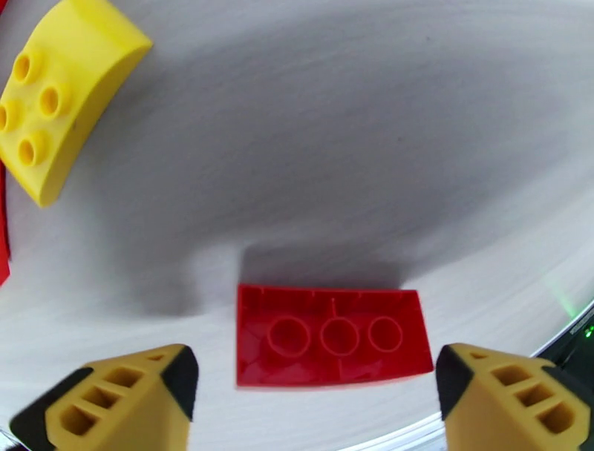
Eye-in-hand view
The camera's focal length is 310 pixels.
Operator: At what distance from the camera does the point at (206, 116) appear, in inches? Tell me briefly.
Robot: The distance from the camera to the point at (206, 116) is 3.0 inches.
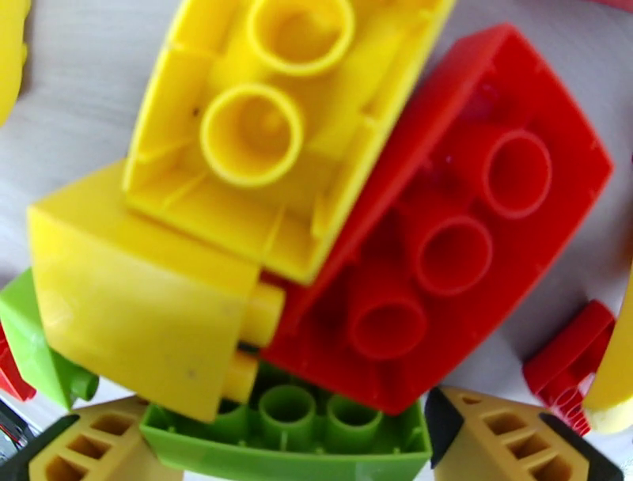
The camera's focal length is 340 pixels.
Operator: At what distance from the camera does the point at (229, 461) appear, in inches? Tell me briefly.
Robot: The distance from the camera to the point at (229, 461) is 2.3 inches.
